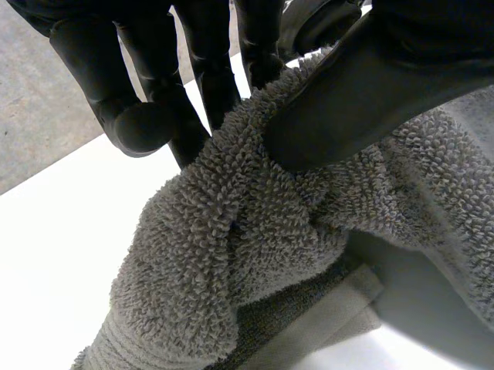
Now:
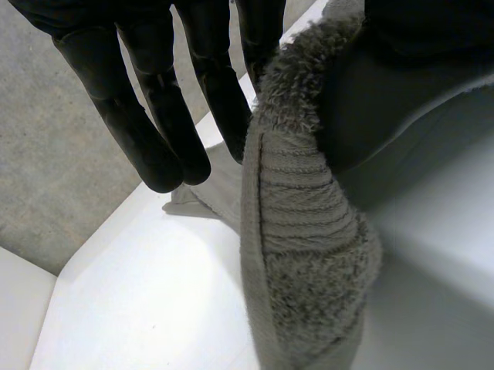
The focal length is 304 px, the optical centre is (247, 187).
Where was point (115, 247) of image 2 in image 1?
out of view
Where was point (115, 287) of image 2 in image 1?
out of view
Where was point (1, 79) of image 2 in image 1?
out of view
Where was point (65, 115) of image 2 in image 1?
out of view
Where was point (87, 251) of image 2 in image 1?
out of view
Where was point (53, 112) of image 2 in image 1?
out of view
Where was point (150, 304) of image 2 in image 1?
out of view
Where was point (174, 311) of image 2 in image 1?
out of view
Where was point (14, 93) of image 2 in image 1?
out of view
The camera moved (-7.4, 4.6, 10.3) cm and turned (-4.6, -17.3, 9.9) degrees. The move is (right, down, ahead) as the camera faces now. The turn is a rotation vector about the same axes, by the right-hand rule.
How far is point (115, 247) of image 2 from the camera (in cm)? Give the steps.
Same point in image 1: out of view, so can't triangulate
Depth: about 51.5 cm
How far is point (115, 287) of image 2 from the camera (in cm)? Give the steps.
Same point in image 1: out of view, so can't triangulate
Depth: about 40.4 cm
